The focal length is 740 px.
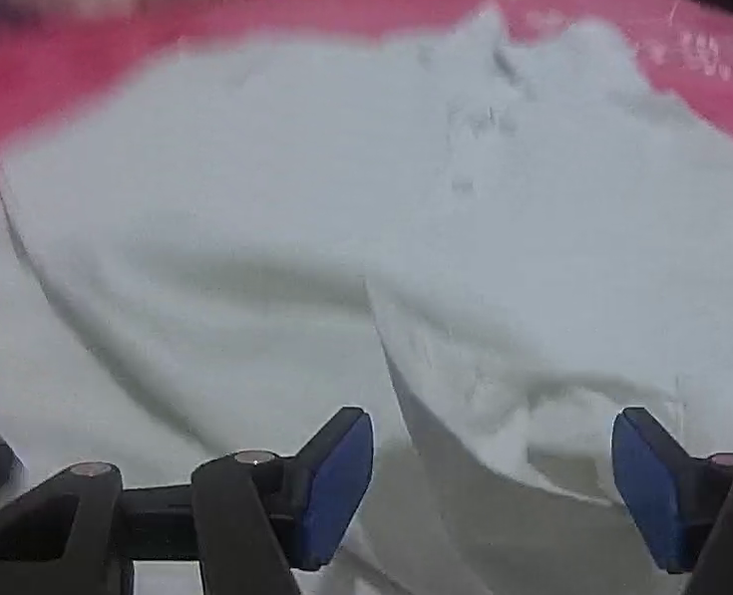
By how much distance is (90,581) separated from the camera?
0.220 ft

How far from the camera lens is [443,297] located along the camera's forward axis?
10.94 inches

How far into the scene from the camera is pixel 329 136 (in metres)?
0.406

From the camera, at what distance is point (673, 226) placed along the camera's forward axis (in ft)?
1.131

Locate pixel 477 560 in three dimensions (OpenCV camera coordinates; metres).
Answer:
(0.025, 0.064, 0.172)

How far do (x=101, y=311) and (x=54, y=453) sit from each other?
0.067 m

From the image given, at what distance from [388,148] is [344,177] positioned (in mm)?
47

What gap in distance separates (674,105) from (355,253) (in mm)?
281

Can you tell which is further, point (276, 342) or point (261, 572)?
point (276, 342)

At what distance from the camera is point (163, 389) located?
235 millimetres

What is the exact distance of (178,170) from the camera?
1.162ft

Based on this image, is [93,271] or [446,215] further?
[446,215]

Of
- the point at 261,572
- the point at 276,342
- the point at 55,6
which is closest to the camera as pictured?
the point at 261,572

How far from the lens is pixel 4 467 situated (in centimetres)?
18.3

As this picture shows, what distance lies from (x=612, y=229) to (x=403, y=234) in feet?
0.333

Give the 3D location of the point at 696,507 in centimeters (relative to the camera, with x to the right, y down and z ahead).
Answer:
(4.0, 2.7, 8.5)

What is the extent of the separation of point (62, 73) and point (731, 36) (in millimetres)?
651

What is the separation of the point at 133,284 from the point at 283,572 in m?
0.220

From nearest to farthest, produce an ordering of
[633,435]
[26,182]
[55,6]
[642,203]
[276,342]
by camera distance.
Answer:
[633,435], [276,342], [26,182], [642,203], [55,6]

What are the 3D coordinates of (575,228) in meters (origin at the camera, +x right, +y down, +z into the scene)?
(0.097, -0.032, 0.337)

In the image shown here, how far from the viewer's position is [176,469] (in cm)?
20.9

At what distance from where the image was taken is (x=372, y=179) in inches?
14.50

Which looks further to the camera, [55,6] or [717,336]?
[55,6]
